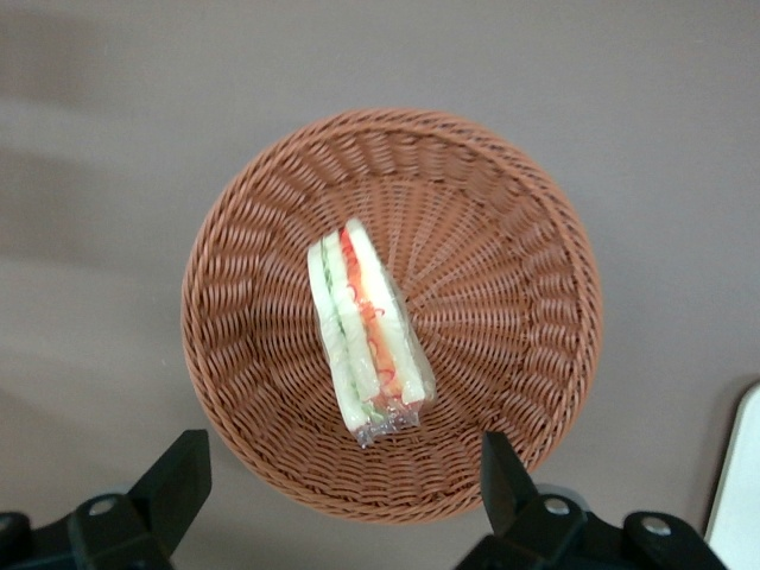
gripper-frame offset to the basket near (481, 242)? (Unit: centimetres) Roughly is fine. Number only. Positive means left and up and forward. -9, 6, 20
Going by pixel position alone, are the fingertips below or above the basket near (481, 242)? below
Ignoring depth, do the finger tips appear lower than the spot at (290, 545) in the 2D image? no
